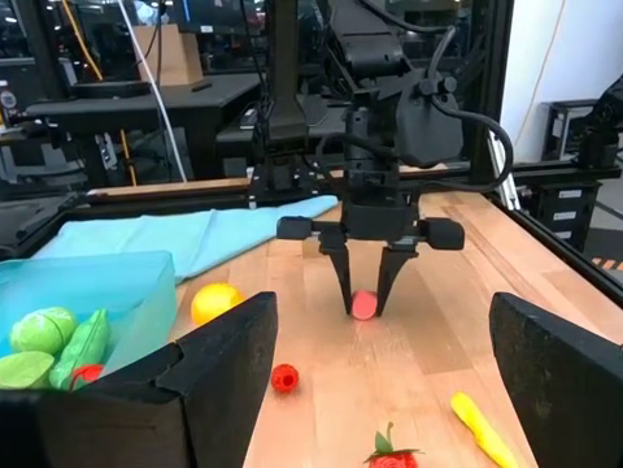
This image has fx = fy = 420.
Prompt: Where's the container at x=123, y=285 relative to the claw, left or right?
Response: Left

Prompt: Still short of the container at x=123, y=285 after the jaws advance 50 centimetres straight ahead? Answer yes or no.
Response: No

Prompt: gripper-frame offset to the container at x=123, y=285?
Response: Left 25.3 centimetres; down 14.6 centimetres; forward 30.9 centimetres

